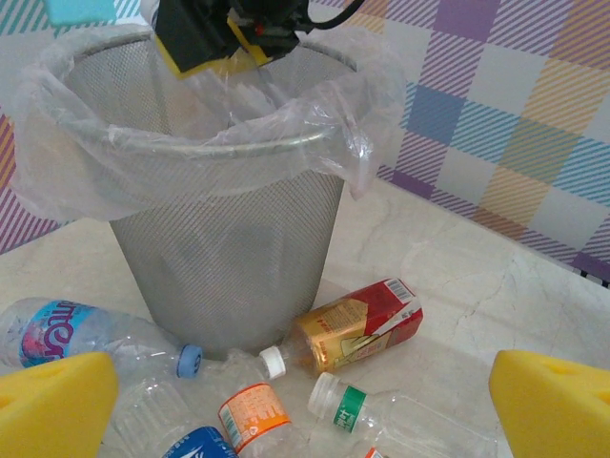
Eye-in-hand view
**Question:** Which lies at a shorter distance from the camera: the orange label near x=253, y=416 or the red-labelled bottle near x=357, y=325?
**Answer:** orange label

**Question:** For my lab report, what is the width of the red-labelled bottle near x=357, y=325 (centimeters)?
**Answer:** 6.6

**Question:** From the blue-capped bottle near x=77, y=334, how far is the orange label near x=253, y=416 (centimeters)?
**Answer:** 18.6

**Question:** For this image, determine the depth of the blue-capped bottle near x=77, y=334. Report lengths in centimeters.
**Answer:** 35.4

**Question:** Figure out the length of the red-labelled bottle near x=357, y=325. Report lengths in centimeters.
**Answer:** 15.8

